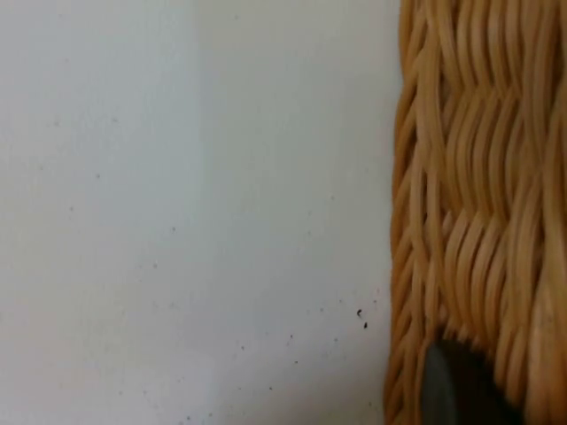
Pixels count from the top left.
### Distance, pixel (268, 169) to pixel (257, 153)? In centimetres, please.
0.5 centimetres.

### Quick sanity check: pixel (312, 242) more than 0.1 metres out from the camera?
Yep.

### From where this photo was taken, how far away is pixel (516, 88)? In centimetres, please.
9.0 centimetres.

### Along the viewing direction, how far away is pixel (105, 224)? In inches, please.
4.1 inches.

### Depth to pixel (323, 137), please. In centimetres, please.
12.4 centimetres.

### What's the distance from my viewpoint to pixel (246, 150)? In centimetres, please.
11.6 centimetres.

